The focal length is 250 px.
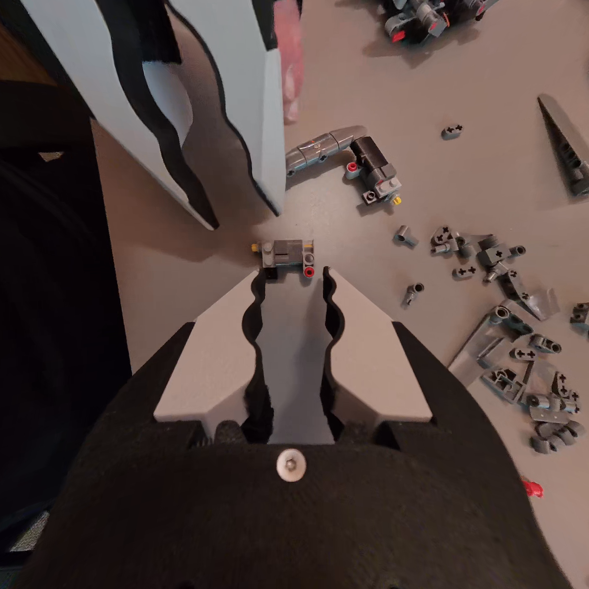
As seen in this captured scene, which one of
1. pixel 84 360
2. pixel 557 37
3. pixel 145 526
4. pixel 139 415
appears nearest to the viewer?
pixel 145 526

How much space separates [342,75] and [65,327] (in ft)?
0.884

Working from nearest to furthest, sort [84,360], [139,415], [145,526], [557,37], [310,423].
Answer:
1. [145,526]
2. [139,415]
3. [310,423]
4. [84,360]
5. [557,37]

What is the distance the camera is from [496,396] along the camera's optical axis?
0.524 feet

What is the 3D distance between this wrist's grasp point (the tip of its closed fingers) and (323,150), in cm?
8.1

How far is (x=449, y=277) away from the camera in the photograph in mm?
169

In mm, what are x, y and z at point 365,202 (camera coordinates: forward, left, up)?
(163, -47, 61)

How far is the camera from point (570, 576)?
0.484 feet

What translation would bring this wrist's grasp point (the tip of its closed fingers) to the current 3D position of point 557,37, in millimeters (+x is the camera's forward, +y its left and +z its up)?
(53, -218, 199)

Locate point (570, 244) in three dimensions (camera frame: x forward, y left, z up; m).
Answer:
(0.180, -0.201, 0.036)

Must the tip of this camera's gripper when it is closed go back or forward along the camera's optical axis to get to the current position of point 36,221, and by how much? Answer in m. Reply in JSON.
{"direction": "forward", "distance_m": 0.024}

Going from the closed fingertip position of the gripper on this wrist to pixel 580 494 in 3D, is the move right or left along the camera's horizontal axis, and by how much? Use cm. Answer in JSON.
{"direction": "right", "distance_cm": 17.9}

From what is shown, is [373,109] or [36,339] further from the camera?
[373,109]

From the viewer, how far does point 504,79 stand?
7.70 inches

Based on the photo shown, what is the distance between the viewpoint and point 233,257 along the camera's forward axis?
0.524 ft

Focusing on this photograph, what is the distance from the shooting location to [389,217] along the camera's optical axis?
0.565 feet

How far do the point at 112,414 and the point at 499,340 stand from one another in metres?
0.206

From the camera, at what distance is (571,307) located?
173 mm

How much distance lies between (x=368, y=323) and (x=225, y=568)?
0.240 feet

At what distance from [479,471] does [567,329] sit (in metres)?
0.190

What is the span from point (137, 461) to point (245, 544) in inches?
1.16

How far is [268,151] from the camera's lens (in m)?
0.106

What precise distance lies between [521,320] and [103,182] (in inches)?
10.97

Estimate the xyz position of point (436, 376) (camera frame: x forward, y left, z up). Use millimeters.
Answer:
(73, -42, -24)

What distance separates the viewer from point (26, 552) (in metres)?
0.250

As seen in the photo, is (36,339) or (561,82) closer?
(36,339)

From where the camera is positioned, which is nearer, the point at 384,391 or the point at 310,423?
the point at 384,391
